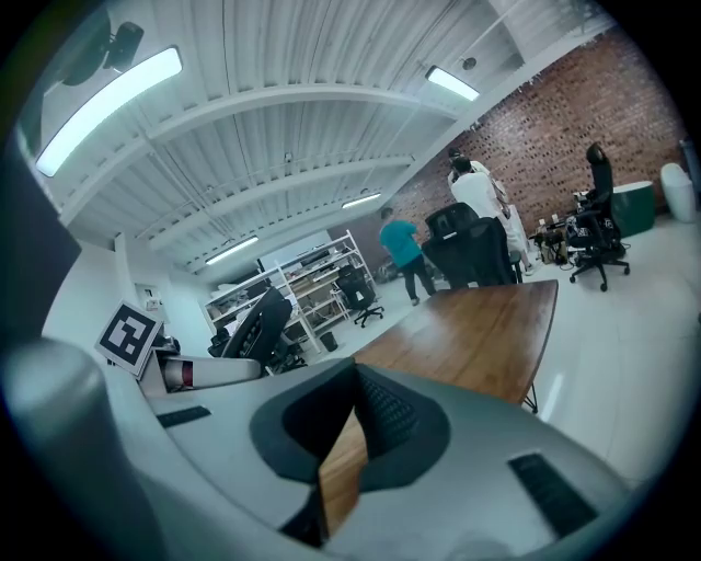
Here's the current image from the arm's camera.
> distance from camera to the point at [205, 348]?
7.1 feet.
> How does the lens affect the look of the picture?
The wide fisheye lens bends straight lines into curves and leaves the corners black.
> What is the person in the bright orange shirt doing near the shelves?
The shirt is teal, not orange; they're standing.
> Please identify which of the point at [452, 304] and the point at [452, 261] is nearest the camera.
The point at [452, 304].
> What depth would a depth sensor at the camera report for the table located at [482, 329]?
1.3 feet.
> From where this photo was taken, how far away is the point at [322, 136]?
5.6 feet.
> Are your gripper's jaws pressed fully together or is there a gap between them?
There is a gap between the jaws, with a wooden surface visible through it.
